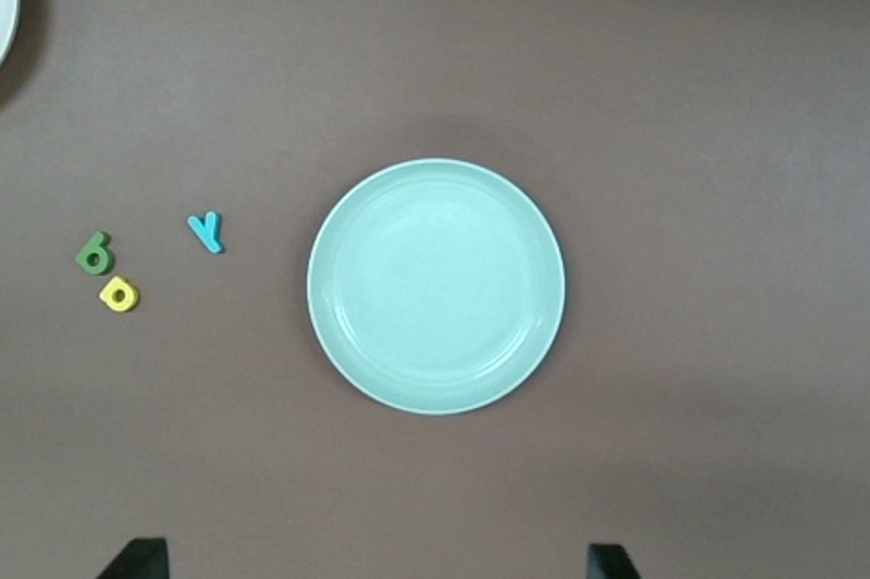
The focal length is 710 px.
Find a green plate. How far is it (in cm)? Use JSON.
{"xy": [436, 278], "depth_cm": 57.0}
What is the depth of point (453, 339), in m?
0.57
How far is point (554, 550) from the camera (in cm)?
60.1
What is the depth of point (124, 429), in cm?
60.0
